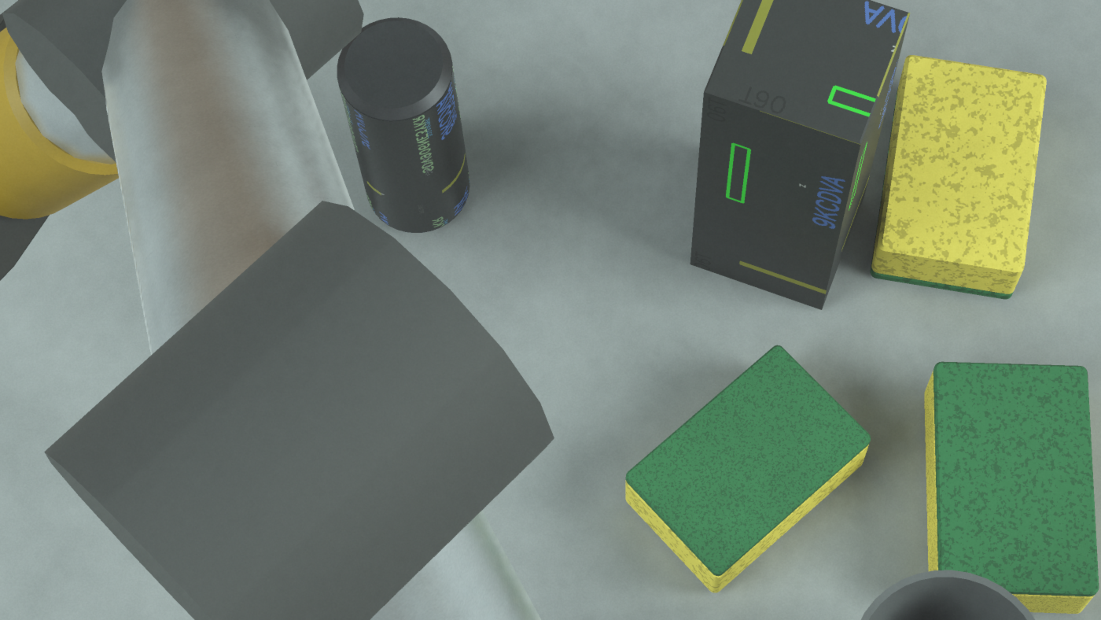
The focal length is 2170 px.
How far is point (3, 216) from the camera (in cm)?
80.7
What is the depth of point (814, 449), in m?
1.014
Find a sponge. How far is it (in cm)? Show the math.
Location: (959, 177)
Opposite edges: (944, 289), (977, 65)
Apparent span = √((977 − 944)² + (289 − 65)²) = 226 px
Actual span ≈ 11.4 cm
Distance from the camera = focal length × actual span ÷ apparent span = 2170 × 11.4 ÷ 226 = 109.5 cm
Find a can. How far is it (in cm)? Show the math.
Location: (405, 123)
Opposite edges: (352, 137), (459, 113)
Apparent span = √((459 − 352)² + (137 − 113)²) = 110 px
Actual span ≈ 5.1 cm
Distance from the camera = focal length × actual span ÷ apparent span = 2170 × 5.1 ÷ 110 = 100.6 cm
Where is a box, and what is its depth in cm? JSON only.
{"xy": [792, 140], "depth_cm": 92.7}
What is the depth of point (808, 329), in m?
1.077
